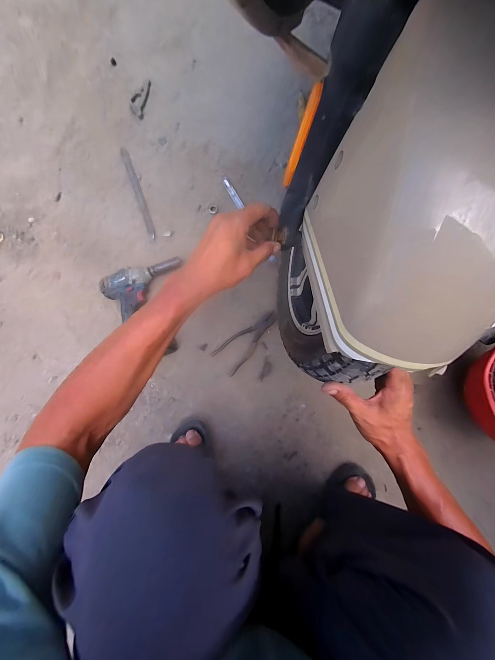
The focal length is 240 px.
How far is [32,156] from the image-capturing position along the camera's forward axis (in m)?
0.70

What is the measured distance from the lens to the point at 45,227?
678 millimetres

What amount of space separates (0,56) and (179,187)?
731 mm

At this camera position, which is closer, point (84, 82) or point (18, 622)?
point (18, 622)

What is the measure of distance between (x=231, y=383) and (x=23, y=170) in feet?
2.84

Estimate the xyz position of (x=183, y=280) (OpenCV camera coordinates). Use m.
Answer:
(-0.080, -0.062, 0.296)

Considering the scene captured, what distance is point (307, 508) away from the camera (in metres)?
0.53

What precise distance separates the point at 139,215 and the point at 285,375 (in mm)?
584

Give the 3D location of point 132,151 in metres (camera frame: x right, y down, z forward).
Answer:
(-0.326, -0.507, 0.674)

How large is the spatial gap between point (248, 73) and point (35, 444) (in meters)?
1.00

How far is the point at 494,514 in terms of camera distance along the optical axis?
21.32 inches

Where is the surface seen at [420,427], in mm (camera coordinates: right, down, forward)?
(408, 230, 558)

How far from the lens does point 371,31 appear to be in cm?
18.2

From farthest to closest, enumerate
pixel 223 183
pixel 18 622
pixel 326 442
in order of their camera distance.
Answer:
pixel 223 183 > pixel 326 442 > pixel 18 622

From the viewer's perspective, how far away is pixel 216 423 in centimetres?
56.9

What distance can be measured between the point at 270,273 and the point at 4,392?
0.76m

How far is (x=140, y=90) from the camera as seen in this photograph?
690 millimetres

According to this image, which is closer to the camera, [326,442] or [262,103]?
[326,442]

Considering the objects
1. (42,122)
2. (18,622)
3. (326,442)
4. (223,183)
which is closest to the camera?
(18,622)

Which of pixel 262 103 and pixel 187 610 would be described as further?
pixel 262 103

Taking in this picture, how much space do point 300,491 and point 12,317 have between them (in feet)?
2.88

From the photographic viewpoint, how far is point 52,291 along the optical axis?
0.64 m

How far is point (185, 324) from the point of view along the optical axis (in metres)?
0.62
